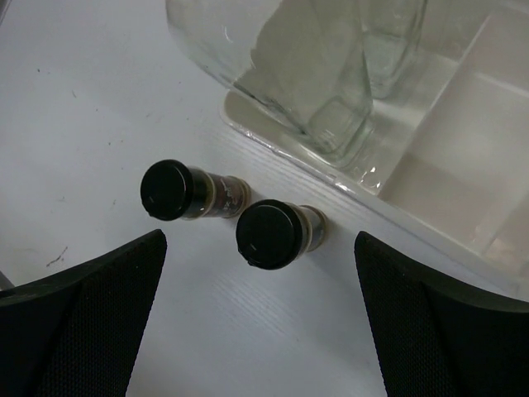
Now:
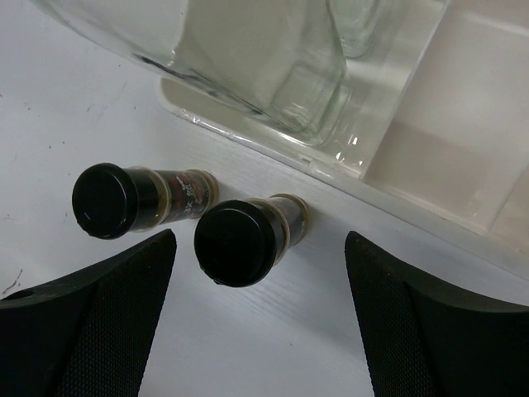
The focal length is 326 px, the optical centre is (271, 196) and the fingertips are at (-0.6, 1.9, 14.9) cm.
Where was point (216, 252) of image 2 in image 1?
[254, 239]
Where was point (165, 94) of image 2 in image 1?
[226, 109]
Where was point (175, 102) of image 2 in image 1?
[232, 118]
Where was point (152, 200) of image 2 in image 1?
[201, 195]
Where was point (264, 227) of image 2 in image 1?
[295, 223]
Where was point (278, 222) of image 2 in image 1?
[304, 223]
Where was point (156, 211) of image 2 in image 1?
[203, 204]
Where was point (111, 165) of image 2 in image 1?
[176, 162]
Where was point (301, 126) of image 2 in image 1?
[331, 149]
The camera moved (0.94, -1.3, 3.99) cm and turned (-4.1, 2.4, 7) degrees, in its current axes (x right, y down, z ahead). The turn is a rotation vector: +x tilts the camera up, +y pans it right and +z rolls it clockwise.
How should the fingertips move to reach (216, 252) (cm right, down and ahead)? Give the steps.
Same point in image 1: (254, 239)
Lens distortion: small
Corrected for the turn = (254, 239) rotated by (4.1, -2.4, -7) degrees = (244, 218)
Shift in y = 218 - 252 = -34 px
Pixels from centre = 218 - 196 = 22 px
Depth = (focal length × move down - pixels from centre × move ahead) / shift = (326 × (-1.3) - 22 × 3.99) / (-34) = (-423.8 - 87.78) / (-34) = -511.58 / (-34) = 15.0 cm
Right of the camera = (x - centre x) × depth / focal length = (216 - 271) × 15.0 / 326 = -2.5 cm
Down from the camera = (y - centre y) × depth / focal length = (252 - 196) × 15.0 / 326 = 2.6 cm
From the fingertips = (right, down, depth) - fingertips = (-2.5, 2.6, 15.0) - (-0.6, 1.9, 14.9) = (-1.9, 0.7, 0.1) cm
Would closing now pinch that exact spot? yes
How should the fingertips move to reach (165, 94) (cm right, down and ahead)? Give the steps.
Same point in image 1: (226, 109)
Lens distortion: small
Corrected for the turn = (226, 109) rotated by (4.1, -2.4, -7) degrees = (199, 90)
Shift in x = 199 - 165 = 34 px
Pixels from centre = 199 - 271 = -72 px
Depth = (focal length × move right - pixels from centre × move ahead) / shift = (326 × 0.94 - (-72) × 3.99) / 34 = (306.44 - (-287.28)) / 34 = 593.72 / 34 = 17.5 cm
Right of the camera = (x - centre x) × depth / focal length = (165 - 271) × 17.5 / 326 = -5.7 cm
Down from the camera = (y - centre y) × depth / focal length = (94 - 196) × 17.5 / 326 = -5.5 cm
From the fingertips = (right, down, depth) - fingertips = (-5.7, -5.5, 17.5) - (-0.6, 1.9, 14.9) = (-5.1, -7.4, 2.6) cm
Would closing now pinch that exact spot? no
